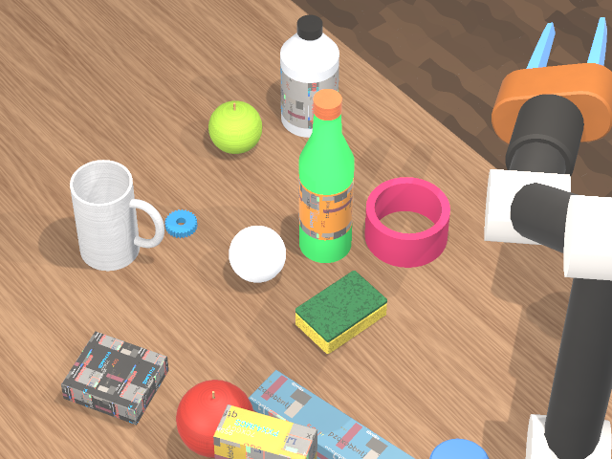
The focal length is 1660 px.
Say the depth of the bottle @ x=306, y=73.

6.3 ft

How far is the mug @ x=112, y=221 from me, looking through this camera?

6.0 ft

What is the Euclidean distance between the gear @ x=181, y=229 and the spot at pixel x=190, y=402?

1.0 ft

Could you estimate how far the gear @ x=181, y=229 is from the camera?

6.3 ft

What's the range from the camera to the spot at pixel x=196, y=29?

7.0 ft

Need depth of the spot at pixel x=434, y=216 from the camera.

6.3 ft

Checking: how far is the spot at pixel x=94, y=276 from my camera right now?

6.1 ft

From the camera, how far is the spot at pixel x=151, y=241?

6.1 ft

